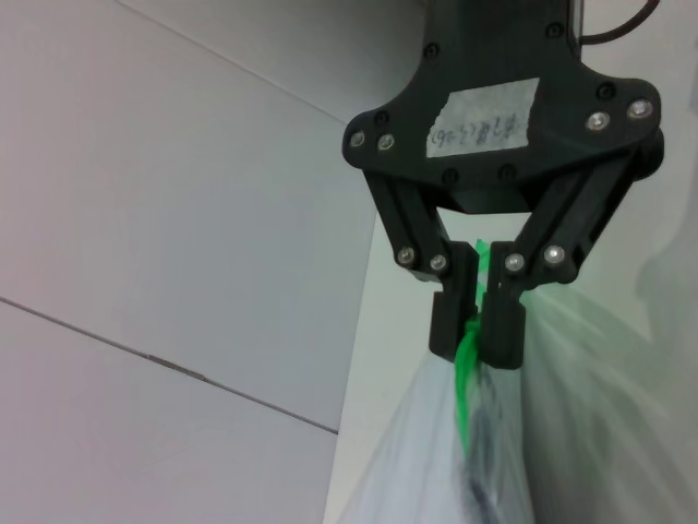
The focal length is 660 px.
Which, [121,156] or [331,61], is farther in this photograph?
[331,61]

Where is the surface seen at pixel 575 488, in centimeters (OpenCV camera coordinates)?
(9.5, 9.1, 27.4)

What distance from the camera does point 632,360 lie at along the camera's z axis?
10.90 inches

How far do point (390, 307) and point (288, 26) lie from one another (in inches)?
17.12

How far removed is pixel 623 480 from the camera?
0.836 ft

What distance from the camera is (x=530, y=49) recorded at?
0.551 ft

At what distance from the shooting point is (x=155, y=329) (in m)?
0.537

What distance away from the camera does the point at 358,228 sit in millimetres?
722

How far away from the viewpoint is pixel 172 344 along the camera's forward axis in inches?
21.15

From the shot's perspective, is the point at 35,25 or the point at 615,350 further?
the point at 35,25

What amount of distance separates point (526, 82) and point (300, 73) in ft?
2.206

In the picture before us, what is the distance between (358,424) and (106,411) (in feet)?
0.624

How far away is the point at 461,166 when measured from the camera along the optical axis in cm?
17.1

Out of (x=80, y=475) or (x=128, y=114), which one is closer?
(x=80, y=475)

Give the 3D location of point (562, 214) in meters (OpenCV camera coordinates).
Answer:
(0.053, -0.012, 0.162)

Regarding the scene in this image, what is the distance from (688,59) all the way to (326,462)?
38.9 cm

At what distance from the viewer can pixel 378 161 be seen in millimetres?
188

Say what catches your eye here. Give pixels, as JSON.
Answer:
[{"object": "bright green strip", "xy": [468, 366]}]
